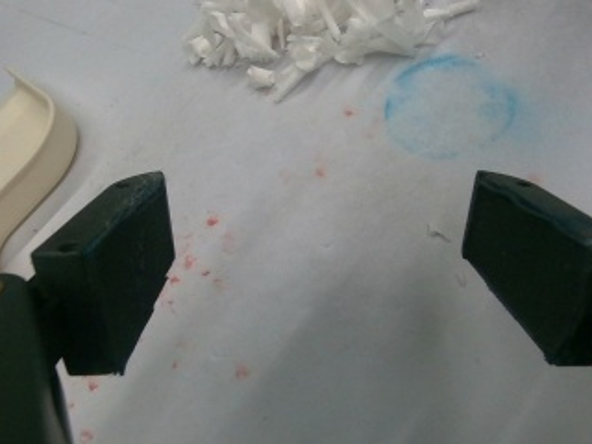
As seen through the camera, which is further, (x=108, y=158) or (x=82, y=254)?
(x=108, y=158)

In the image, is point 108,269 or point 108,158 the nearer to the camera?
point 108,269

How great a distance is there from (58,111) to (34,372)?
18.0 centimetres

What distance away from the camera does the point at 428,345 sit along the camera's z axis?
11.4cm

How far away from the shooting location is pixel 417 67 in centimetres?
16.1

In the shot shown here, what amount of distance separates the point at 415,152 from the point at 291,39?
0.083m

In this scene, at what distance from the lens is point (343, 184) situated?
0.147 meters

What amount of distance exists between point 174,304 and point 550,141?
0.140 meters

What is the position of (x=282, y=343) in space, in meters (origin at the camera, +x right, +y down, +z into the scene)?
(-0.004, 0.038, 0.127)

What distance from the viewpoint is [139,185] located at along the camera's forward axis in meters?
0.098

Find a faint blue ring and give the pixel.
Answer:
(450, 104)

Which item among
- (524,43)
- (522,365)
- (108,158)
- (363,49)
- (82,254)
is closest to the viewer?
(82,254)

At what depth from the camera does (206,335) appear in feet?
0.447

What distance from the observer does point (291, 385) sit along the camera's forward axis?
0.394ft

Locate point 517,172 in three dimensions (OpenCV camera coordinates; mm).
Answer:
(71, -16, 129)

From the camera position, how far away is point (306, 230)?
14.3 centimetres

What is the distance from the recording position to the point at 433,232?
0.421 ft

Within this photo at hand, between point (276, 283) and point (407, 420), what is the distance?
0.188 feet
